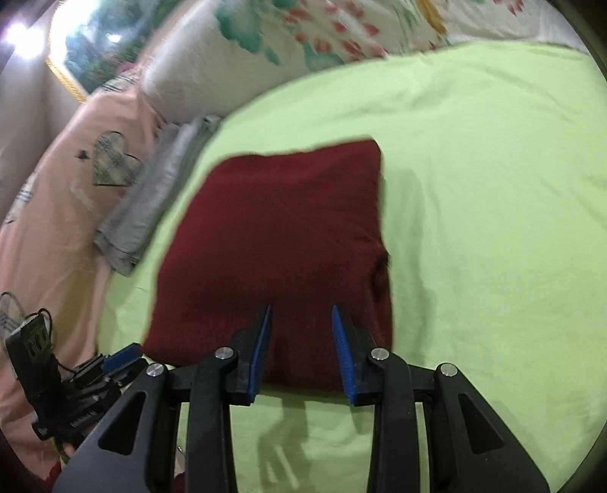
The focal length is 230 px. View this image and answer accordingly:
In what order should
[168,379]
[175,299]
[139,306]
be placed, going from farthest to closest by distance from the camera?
[139,306] > [175,299] > [168,379]

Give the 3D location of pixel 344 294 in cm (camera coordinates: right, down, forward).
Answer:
(2.6, 2.5, 13.5)

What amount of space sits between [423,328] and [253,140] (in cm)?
43.5

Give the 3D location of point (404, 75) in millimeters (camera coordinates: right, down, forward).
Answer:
(184, -312, 296)

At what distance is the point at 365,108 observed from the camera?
308 mm

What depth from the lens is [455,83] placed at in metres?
0.224

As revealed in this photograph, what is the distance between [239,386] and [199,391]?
0.045ft

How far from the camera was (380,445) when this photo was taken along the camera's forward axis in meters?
0.041

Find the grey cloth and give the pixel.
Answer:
(159, 193)

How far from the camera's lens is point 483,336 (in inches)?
4.25

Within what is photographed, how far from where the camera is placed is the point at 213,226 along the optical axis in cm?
20.5

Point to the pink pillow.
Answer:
(57,212)

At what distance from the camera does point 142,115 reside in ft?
1.884

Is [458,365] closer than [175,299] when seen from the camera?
Yes

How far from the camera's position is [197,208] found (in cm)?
23.7

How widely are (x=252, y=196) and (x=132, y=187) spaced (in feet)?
2.114

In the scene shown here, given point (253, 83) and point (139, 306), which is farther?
point (253, 83)

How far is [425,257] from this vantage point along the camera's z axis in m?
0.164

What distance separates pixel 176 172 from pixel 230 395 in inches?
23.10
